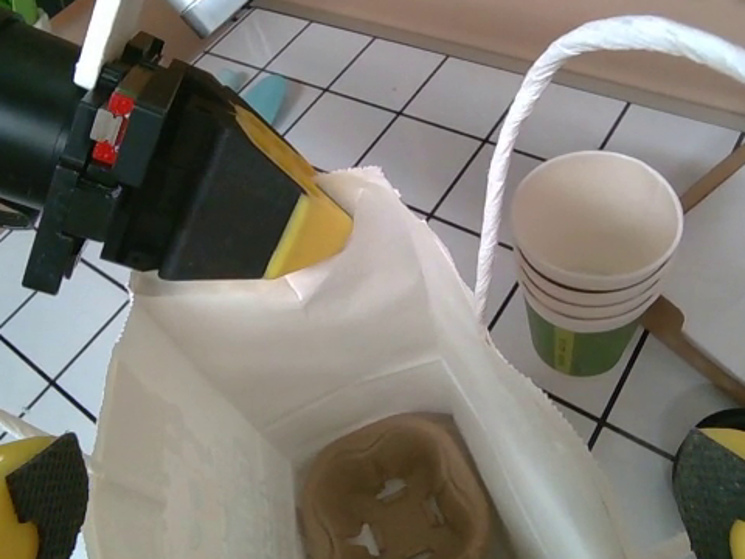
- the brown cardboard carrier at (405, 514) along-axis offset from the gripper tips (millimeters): 205
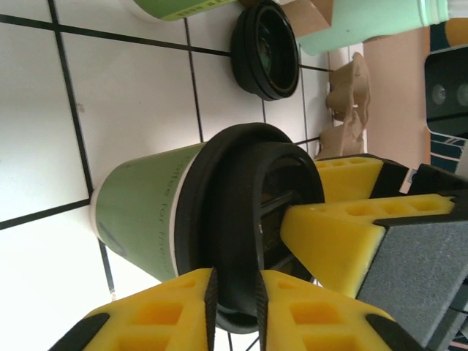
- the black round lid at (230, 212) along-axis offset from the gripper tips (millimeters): 10
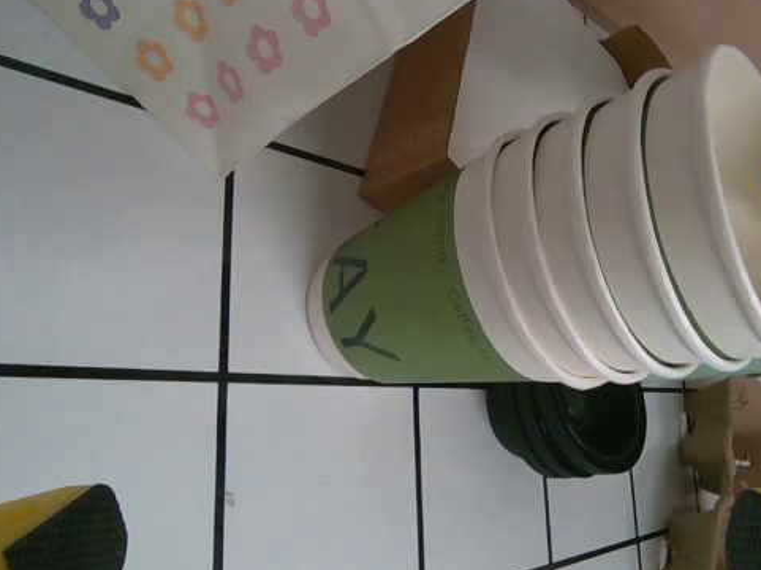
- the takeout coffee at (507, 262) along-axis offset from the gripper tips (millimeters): 93
